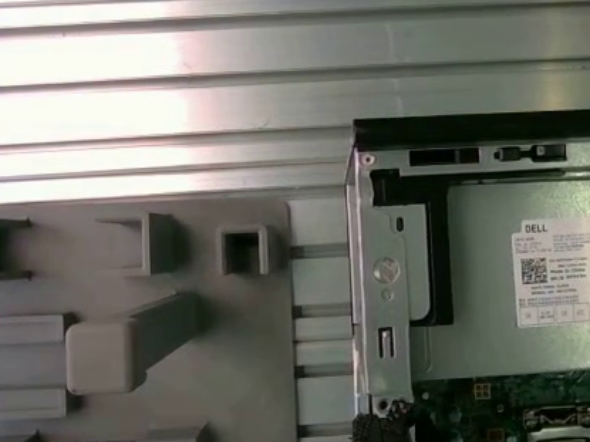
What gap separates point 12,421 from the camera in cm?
38.1

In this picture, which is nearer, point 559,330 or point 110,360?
point 559,330

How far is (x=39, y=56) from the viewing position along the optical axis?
1.308ft

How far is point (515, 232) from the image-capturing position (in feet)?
0.709

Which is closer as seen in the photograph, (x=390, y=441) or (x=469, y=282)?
(x=390, y=441)

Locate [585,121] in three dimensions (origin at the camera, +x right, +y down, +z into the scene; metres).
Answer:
(0.110, -0.038, 0.204)

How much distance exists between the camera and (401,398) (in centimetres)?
20.5

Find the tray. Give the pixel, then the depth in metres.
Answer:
[255, 343], 0.375 metres

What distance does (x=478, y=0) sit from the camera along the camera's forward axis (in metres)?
0.378

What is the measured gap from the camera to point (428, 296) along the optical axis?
0.207 m

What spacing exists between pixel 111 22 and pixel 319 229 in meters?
0.201

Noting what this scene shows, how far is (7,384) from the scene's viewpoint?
383 mm

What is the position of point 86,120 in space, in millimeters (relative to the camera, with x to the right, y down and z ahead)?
(-141, -68, 394)

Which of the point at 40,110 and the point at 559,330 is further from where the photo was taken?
the point at 40,110

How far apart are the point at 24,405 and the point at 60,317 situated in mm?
61

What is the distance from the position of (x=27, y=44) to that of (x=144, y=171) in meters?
0.119

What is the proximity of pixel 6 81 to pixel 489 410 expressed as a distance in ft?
1.278

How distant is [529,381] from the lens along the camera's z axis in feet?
1.149
